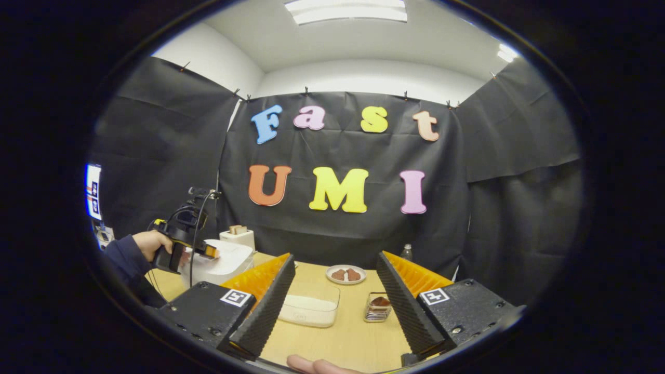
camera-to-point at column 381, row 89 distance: 125.7 cm.
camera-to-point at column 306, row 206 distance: 102.3 cm.
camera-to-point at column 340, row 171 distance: 104.5 cm.
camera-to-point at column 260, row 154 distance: 106.7 cm.
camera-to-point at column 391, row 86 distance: 127.7 cm.
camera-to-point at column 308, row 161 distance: 106.2 cm.
